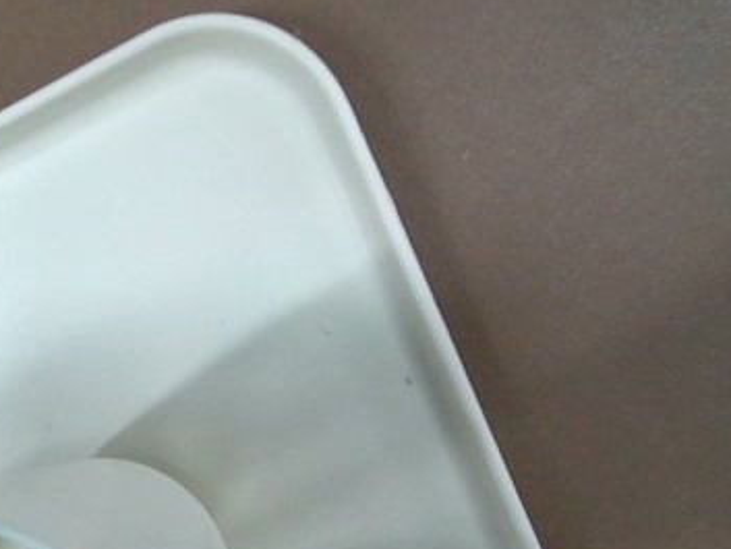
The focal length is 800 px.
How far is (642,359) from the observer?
0.18m

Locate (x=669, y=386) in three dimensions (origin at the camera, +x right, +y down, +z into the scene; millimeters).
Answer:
(66, 25, 183)

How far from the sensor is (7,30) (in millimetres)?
191

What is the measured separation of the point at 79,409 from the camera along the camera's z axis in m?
0.19

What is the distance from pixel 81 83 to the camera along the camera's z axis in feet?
0.58

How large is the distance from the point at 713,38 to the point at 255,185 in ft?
0.34

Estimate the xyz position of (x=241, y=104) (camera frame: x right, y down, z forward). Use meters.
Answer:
(-0.029, -0.039, 0.183)

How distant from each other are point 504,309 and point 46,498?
0.347 feet

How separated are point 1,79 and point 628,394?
166mm

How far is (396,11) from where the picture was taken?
184mm

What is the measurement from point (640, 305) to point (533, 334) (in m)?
0.02

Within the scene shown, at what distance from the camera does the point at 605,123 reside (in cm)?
18.2

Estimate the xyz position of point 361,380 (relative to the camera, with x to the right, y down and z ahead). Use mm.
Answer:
(-1, 25, 186)

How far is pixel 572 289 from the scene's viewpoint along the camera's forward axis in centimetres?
18.4

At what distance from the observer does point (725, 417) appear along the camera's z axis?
0.18 metres

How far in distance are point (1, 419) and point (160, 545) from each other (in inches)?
3.25

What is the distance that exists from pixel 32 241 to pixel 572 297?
0.421ft

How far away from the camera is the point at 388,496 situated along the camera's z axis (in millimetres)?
187
